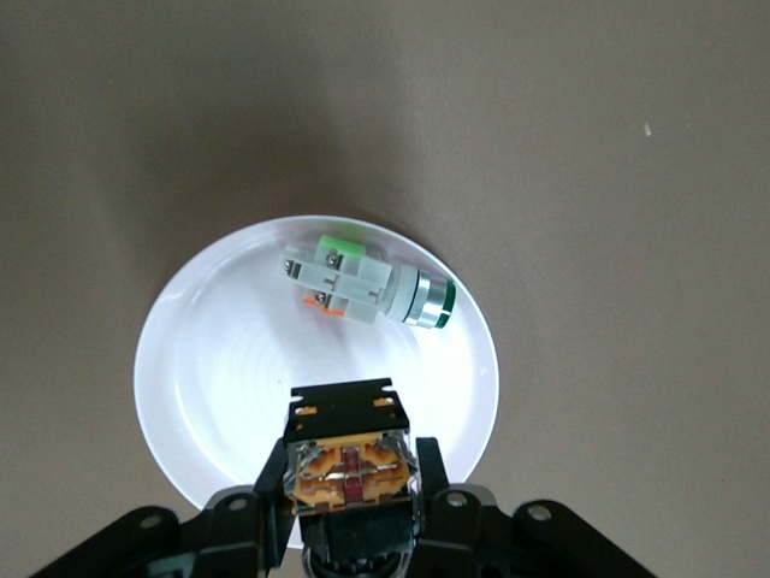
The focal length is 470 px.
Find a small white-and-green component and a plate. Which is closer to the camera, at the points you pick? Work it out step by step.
Small white-and-green component: pixel (351, 282), depth ≈ 20.4 cm
Plate: pixel (231, 337), depth ≈ 24.3 cm
Depths: 20.4 < 24.3
Closer: small white-and-green component
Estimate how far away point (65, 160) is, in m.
0.218
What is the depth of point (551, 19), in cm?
21.7
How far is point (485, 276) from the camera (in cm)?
24.5
